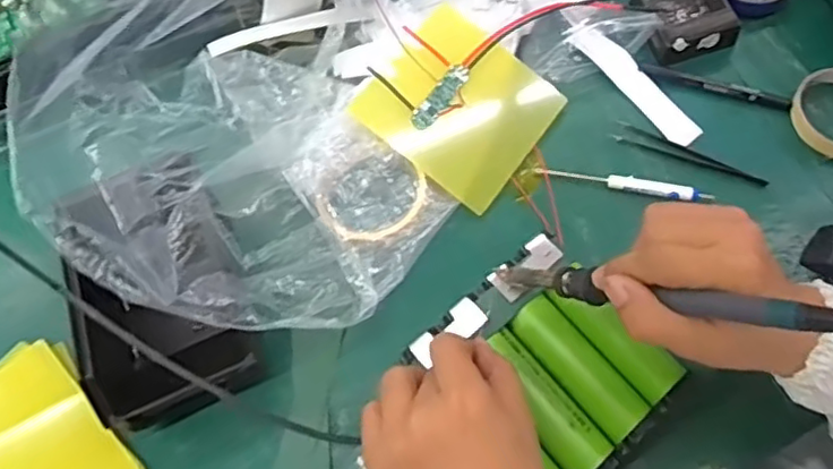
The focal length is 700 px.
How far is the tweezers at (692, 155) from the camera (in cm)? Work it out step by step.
Edges: (619, 134), (769, 183)
Actual size across the view ≈ 13.6 cm
Apparent size = sqrt((769 - 619)^2 + (183 - 134)^2) = 158 px
Distance from the camera = focal length * actual size / apparent size = 700 * 13.6 / 158 = 60.3 cm
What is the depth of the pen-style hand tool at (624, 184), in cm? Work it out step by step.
Edges: (532, 168), (715, 199)
Actual size across the view ≈ 15.4 cm
Apparent size = sqrt((715 - 532)^2 + (199 - 168)^2) = 186 px
Distance from the camera = focal length * actual size / apparent size = 700 * 15.4 / 186 = 58.0 cm
